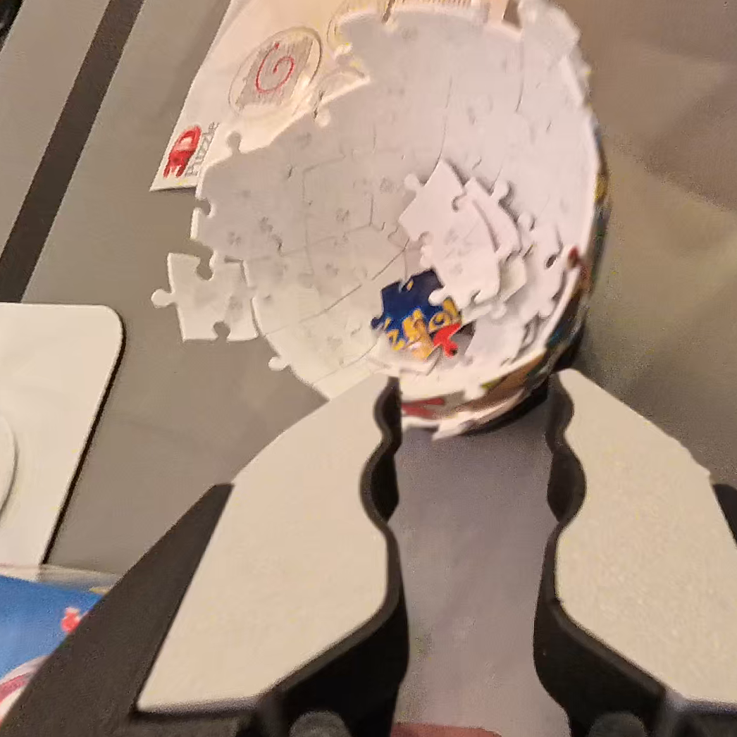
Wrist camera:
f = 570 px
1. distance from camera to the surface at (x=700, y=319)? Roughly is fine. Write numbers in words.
Eighteen centimetres
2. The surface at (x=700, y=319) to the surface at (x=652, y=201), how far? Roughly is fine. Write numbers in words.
Five centimetres
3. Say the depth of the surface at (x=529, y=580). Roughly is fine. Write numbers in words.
Eighteen centimetres
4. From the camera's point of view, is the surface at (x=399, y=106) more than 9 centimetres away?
Yes
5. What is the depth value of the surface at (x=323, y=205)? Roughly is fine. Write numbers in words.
Twenty-one centimetres
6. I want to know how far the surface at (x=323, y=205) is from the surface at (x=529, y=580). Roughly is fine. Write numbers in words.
Fifteen centimetres
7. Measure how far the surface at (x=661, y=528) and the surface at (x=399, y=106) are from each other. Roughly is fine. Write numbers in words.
Sixteen centimetres
